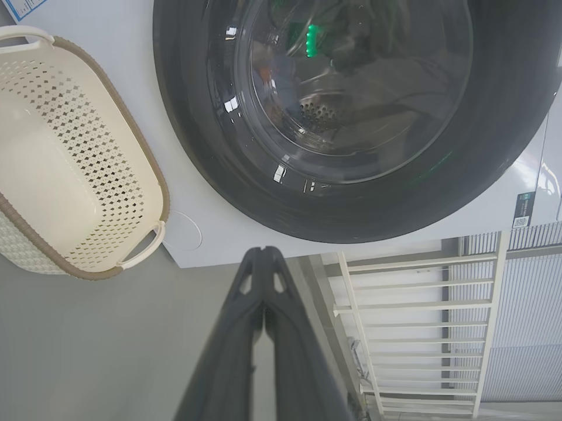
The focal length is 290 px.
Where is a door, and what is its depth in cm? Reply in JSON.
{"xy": [505, 146], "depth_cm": 32.2}
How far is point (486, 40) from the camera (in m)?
0.303
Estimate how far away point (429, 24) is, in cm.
33.2
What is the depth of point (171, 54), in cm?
35.4
